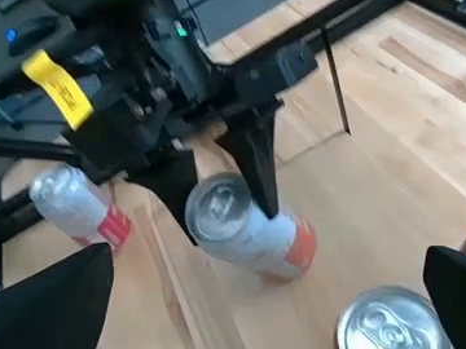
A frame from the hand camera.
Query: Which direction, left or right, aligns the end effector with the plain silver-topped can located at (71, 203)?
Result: Left
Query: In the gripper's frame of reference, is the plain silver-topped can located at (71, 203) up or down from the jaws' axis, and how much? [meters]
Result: 0.124 meters down
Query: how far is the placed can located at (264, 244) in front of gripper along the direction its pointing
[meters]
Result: 0.170 meters
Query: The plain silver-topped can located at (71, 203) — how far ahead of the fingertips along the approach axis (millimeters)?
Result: 335 millimeters
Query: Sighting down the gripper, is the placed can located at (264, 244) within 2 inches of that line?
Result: No
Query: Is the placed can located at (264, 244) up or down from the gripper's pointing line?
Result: Down
